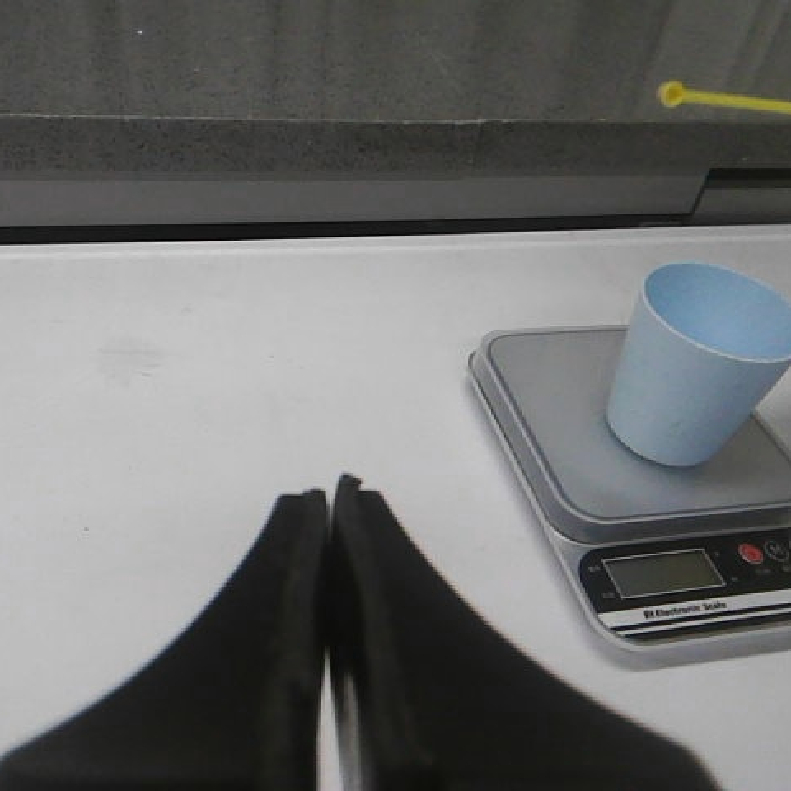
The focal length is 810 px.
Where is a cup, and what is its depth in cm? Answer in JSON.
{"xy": [683, 391], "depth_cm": 37.5}
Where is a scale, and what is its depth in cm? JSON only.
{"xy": [706, 561], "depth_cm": 39.2}
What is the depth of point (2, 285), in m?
0.52
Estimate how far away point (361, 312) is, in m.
0.54
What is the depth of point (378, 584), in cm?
8.5
